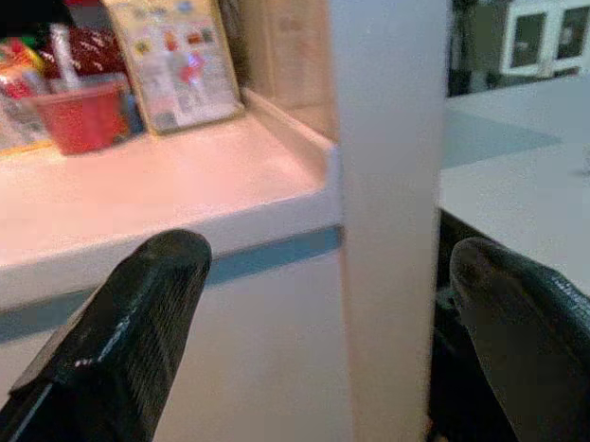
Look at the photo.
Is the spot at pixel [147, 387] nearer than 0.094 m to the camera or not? Yes.
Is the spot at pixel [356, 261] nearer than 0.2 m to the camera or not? No.
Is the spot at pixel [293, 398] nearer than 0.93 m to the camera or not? Yes.
